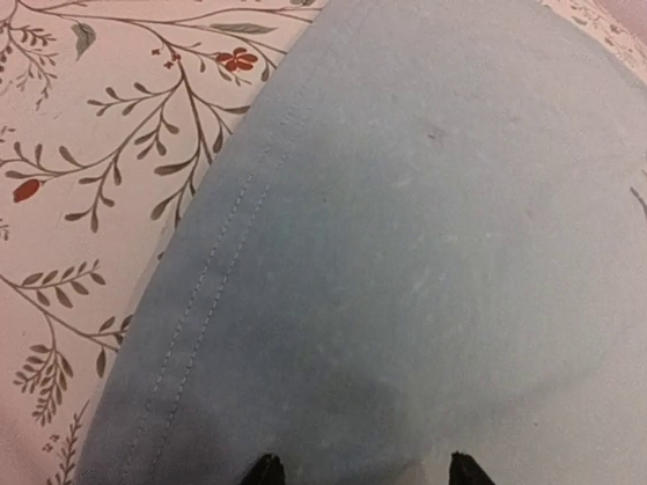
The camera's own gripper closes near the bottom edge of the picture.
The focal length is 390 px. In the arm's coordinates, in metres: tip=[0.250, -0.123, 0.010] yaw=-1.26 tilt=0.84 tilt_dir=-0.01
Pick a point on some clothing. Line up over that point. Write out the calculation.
Clothing: pixel (443, 257)
Going straight down, the gripper lands at: (353, 466)
Offset right in the picture ≈ 0.033 m
Offset up in the picture ≈ 0.068 m
Picture right, in the arm's axes = (cos(yaw), sin(yaw)) = (cos(-1.26), sin(-1.26)) = (0.306, -0.952)
Picture up, in the arm's axes = (-sin(yaw), cos(yaw)) = (0.952, 0.306)
Move = offset right × picture right + offset up × picture up = 0.033 × (0.306, -0.952) + 0.068 × (0.952, 0.306) = (0.075, -0.011) m
Target = tip + move = (0.250, -0.123) + (0.075, -0.011) = (0.325, -0.134) m
Length of the move = √(0.075² + (-0.011)²) = 0.076 m
Lined up to begin with (within 0.02 m)? 0.076 ≥ 0.02, so no
